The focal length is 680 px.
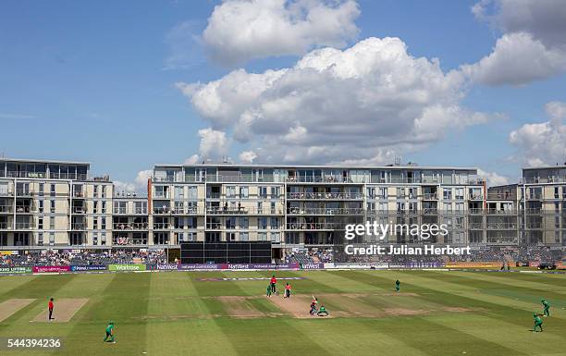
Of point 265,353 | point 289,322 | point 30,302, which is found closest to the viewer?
point 265,353

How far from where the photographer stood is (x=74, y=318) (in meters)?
54.7

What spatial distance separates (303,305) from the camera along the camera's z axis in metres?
63.0

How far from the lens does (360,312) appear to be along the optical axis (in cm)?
5884

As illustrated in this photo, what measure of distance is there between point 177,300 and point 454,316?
86.3 feet

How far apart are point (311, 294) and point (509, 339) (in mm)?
29296

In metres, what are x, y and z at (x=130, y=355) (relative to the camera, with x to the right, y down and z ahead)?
(-8.97, 10.48, 40.31)

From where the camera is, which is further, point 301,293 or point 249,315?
point 301,293

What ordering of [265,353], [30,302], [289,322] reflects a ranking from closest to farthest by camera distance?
[265,353], [289,322], [30,302]

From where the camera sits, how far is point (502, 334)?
1886 inches

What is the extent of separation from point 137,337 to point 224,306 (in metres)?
16.4

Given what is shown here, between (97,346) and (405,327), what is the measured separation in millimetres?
22171

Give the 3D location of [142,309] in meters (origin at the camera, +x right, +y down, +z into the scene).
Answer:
(-12.35, 11.58, 60.25)

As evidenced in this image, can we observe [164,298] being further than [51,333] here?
Yes

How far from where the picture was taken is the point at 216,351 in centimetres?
4153

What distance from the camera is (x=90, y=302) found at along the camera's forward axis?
213 ft

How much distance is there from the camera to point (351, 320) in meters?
54.2

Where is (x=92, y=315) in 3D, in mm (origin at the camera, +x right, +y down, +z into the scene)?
(-15679, 11368, 56375)

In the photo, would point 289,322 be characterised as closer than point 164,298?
Yes

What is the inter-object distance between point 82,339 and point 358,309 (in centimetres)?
2516

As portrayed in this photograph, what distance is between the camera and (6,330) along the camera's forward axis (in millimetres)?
48375

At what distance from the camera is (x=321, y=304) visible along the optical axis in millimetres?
63781

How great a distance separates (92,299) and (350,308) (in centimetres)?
2592
